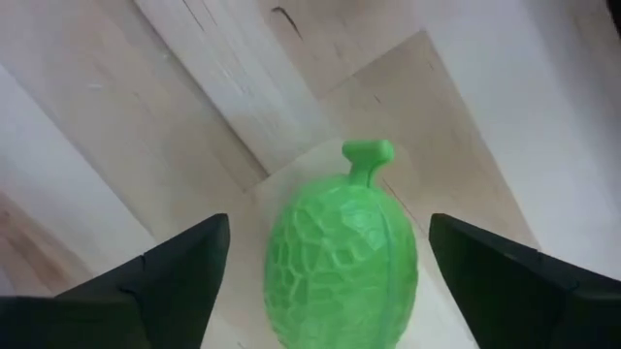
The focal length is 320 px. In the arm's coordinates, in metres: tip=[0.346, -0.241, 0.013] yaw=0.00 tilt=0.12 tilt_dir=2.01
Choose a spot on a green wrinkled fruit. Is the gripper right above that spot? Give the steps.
Green wrinkled fruit: pixel (342, 275)
Where the gripper would land: (340, 227)
Gap right in the picture ≈ -0.001 m
Gap up in the picture ≈ -0.002 m
Picture right, in the arm's axes = (cos(yaw), sin(yaw)) = (cos(0.00), sin(0.00)) = (1.000, 0.000)
Picture up, in the arm's axes = (-sin(yaw), cos(yaw)) = (0.000, 1.000)
Move = gap right · picture right + gap up · picture up = -0.001 · (1.000, 0.000) + (-0.002) · (0.000, 1.000) = (-0.001, -0.002) m
New position = tip + move = (0.346, -0.241) + (-0.001, -0.002) = (0.345, -0.243) m
Length of the move = √((-0.001)² + (-0.002)²) = 0.002 m
Lined up (within 0.02 m)? 0.002 < 0.02, so yes
